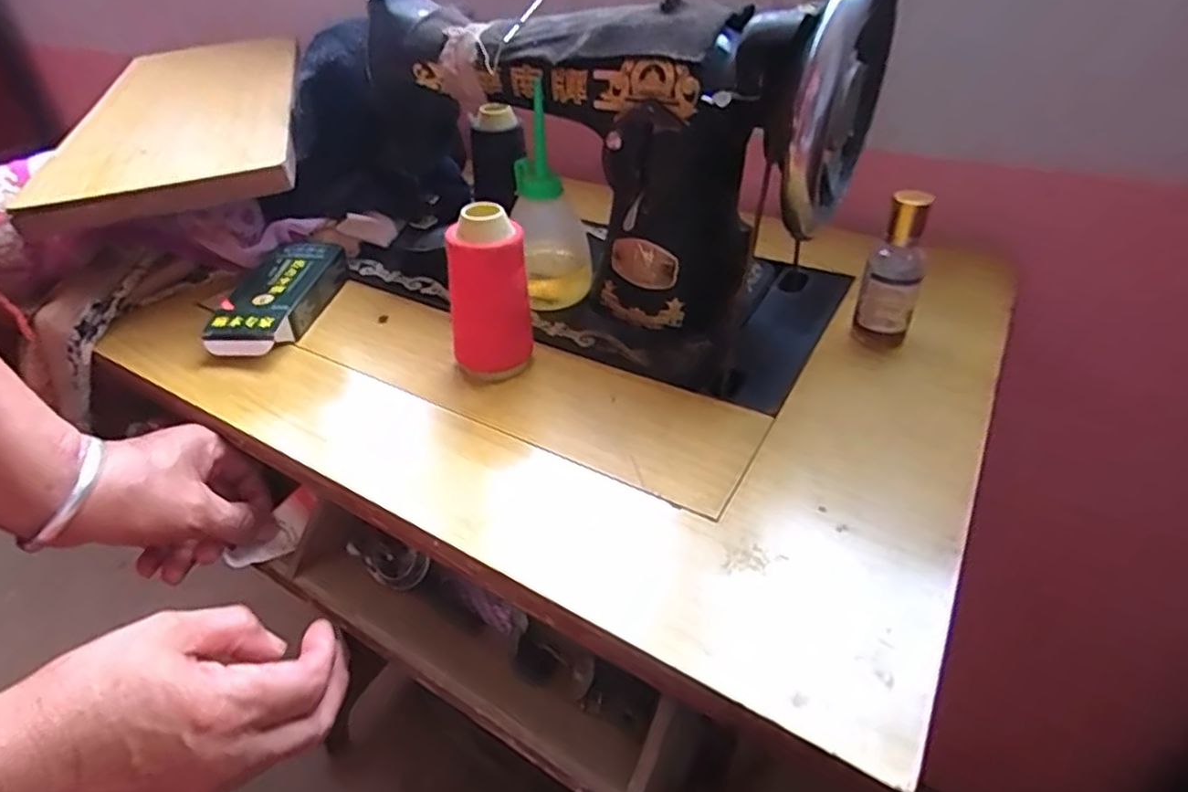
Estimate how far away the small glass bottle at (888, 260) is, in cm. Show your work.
Opposite edges: (916, 190), (874, 347)
Actual span ≈ 9.8 cm
Span in pixels = √((916 − 874)² + (347 − 190)²) = 163 px
Focal length ≈ 660 px
Depth = focal length × actual span ÷ span in pixels = 660 × 9.8 ÷ 163 = 39.7 cm
